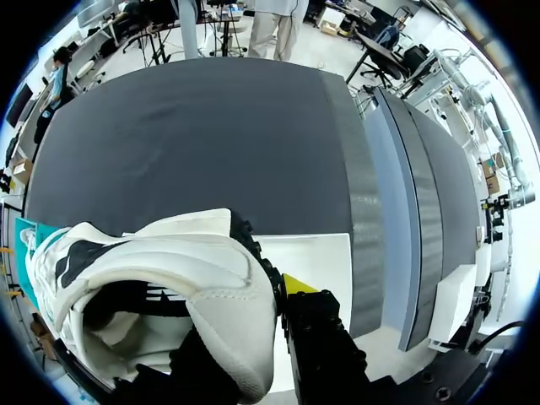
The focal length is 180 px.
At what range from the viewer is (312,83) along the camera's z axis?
1.760ft

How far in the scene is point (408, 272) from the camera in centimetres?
52.9

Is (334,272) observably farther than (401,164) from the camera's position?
No

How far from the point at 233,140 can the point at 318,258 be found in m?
0.345

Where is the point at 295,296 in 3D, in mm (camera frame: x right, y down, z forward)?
(15, 48, 87)

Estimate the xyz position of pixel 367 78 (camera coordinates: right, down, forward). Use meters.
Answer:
(1.514, -1.971, 1.879)

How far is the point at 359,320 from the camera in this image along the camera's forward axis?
38.9cm

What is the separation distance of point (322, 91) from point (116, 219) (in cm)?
77.2

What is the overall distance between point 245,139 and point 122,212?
0.376m

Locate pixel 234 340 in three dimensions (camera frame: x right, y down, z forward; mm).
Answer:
(-14, 54, 56)

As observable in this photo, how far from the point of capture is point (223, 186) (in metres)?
0.400

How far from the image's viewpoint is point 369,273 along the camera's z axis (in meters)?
0.423

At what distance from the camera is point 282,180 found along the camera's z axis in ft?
1.408

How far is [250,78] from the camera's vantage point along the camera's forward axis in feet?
1.602

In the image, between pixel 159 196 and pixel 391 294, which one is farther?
pixel 391 294

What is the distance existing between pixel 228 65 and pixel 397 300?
1172 mm

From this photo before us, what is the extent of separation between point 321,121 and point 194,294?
564mm

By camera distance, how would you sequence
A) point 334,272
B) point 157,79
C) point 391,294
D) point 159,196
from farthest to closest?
1. point 391,294
2. point 157,79
3. point 159,196
4. point 334,272

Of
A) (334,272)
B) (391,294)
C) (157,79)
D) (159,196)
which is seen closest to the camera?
(334,272)

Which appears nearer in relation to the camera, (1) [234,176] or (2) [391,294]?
(1) [234,176]

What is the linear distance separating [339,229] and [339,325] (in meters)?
0.394

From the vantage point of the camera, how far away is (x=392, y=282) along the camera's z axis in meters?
0.597

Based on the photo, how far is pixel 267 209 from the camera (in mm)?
408
